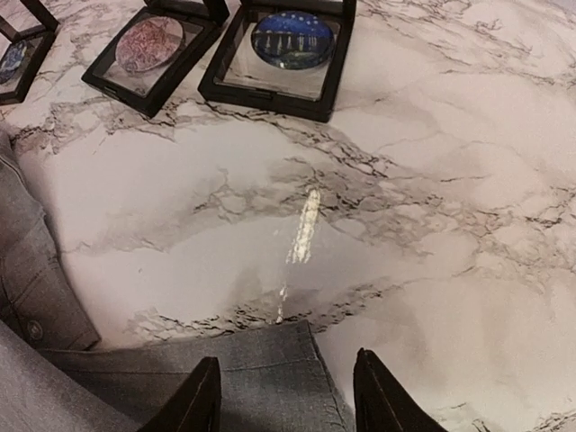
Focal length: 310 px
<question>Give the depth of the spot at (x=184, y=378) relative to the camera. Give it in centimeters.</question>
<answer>Roughly 12.7 centimeters</answer>
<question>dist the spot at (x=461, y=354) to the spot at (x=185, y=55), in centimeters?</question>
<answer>Roughly 21.2 centimeters</answer>
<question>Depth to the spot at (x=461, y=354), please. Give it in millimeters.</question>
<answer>Roughly 119 millimeters</answer>
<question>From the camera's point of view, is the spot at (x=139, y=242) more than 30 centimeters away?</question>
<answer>No</answer>
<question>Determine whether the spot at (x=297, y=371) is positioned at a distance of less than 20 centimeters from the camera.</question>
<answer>Yes</answer>
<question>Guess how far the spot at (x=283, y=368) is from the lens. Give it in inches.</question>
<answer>Roughly 4.9 inches</answer>
